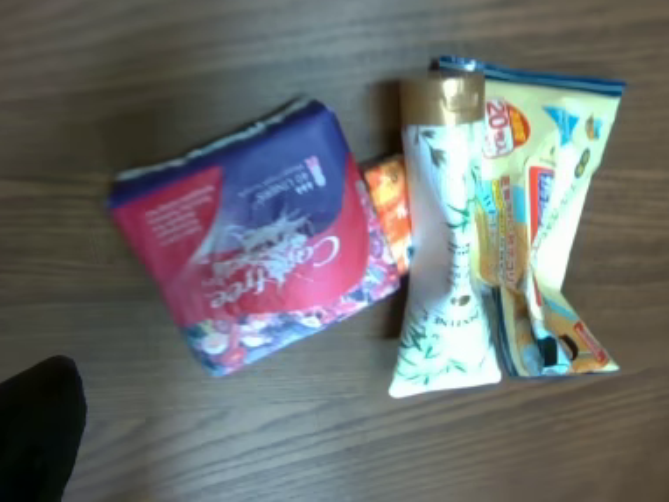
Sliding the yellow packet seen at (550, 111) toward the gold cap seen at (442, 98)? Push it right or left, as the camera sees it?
left
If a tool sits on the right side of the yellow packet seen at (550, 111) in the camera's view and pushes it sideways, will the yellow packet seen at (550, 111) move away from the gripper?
no
